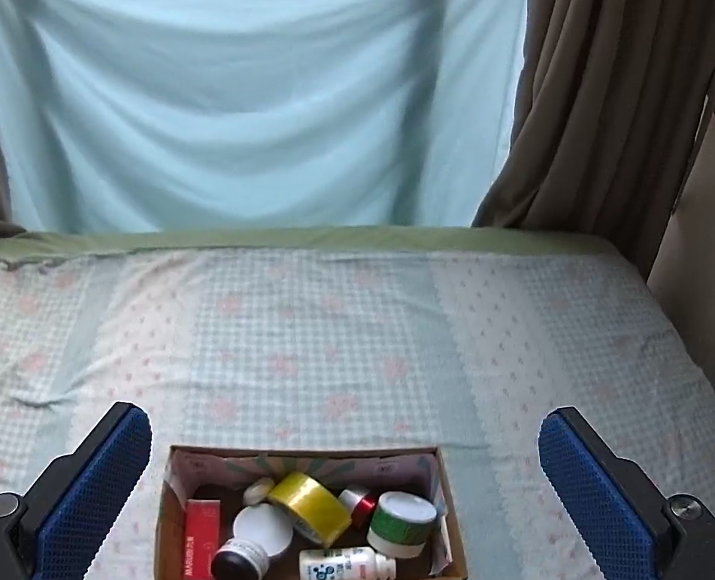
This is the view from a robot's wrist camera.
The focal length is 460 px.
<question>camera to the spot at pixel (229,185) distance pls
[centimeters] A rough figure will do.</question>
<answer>109</answer>
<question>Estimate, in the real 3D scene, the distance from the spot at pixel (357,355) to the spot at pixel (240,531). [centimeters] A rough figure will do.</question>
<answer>34</answer>
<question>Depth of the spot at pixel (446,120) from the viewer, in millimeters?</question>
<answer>1046</answer>
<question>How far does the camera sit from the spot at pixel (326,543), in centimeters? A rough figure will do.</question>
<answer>46</answer>
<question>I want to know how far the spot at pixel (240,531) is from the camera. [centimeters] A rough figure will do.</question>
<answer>47</answer>
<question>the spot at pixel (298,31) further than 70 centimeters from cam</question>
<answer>Yes</answer>
